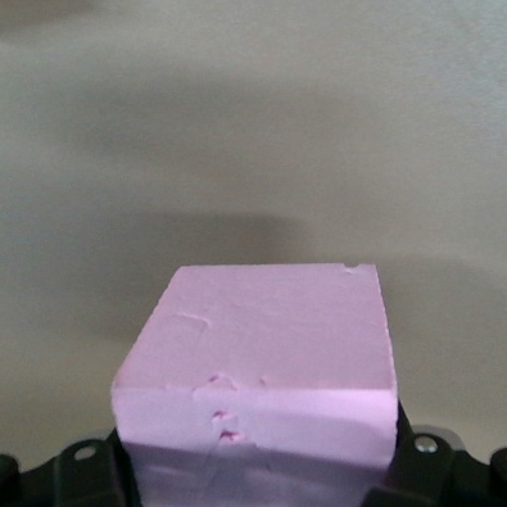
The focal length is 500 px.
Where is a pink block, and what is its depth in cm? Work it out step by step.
Location: (254, 394)
Edges: (112, 392), (395, 392)
Size in the image = 395 - 112 = 283 px
Physical size ≈ 6.1 cm
Distance from the camera = focal length * physical size / size in the image = 500 * 6.1 / 283 = 10.8 cm
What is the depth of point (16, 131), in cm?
23.2
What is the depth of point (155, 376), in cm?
11.0
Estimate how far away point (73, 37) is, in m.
0.217
